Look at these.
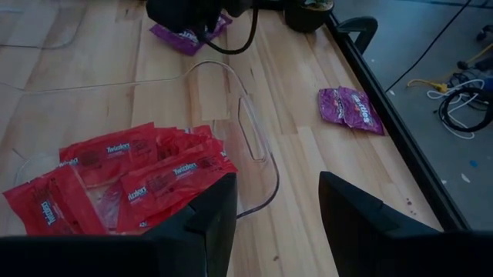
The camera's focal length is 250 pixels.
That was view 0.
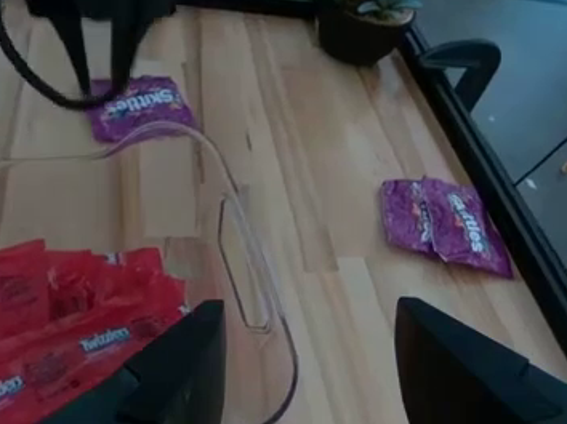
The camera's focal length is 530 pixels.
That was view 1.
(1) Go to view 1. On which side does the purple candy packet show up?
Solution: right
